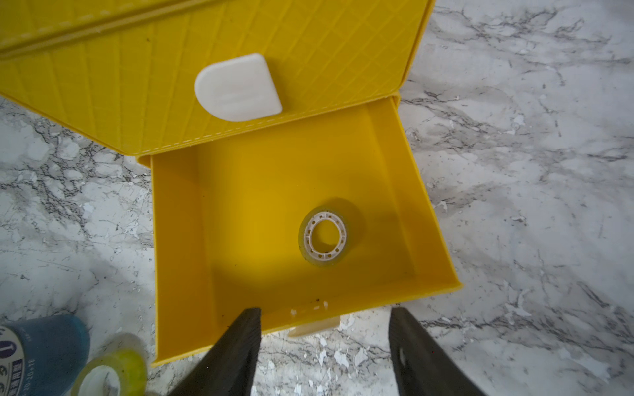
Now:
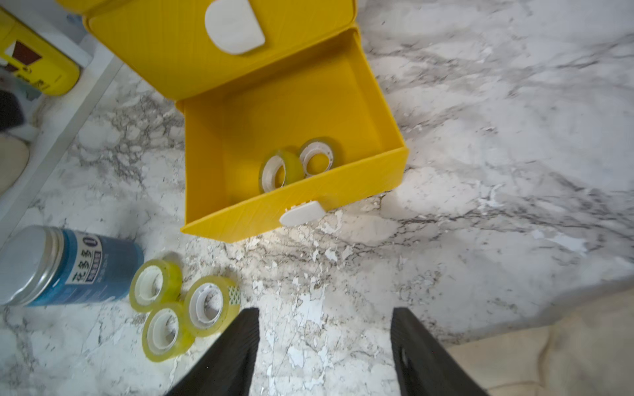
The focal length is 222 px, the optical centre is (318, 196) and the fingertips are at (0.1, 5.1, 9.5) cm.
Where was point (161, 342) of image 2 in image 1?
out of view
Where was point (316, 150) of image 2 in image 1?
[323, 218]
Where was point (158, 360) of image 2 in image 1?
out of view
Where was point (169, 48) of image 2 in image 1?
[129, 105]
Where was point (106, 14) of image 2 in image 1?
[12, 59]
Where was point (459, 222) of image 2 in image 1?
[485, 331]
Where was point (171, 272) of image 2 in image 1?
[131, 373]
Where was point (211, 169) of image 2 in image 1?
[188, 234]
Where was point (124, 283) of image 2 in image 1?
[61, 383]
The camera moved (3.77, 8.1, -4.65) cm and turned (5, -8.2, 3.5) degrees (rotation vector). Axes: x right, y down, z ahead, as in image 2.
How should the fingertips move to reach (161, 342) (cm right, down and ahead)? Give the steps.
In image 1: out of view, so can't triangulate
Estimated depth ≈ 20.9 cm
Right of the camera ≈ -14.8 cm
Down from the camera ≈ 12.9 cm
Offset = (right, down, depth) − fingertips = (-14.8, 12.9, 20.9) − (0.1, 5.1, 9.5) = (-14.9, 7.8, 11.4) cm
Is that point where the fingertips would close? no
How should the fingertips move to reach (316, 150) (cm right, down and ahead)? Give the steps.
In image 1: (323, 218)
Lens distortion: small
Without the rotation = (323, 218) rotated by (-5, 8.2, -3.5) degrees = (357, 237)
Parallax in y = 237 − 150 = 87 px
Pixels from centre = 237 − 196 = 41 px
Depth = (focal length × move down − pixels from centre × move ahead) ÷ parallax = (222 × 8.1 − 41 × (-4.65)) ÷ 87 = (1798.2 − (-190.65)) ÷ 87 = 1988.85 ÷ 87 = 22.9 cm
Right of the camera ≈ -0.2 cm
Down from the camera ≈ -4.4 cm
Offset = (right, down, depth) − fingertips = (-0.2, -4.4, 22.9) − (0.1, 5.1, 9.5) = (-0.3, -9.5, 13.4) cm
Is that point where the fingertips would close? no
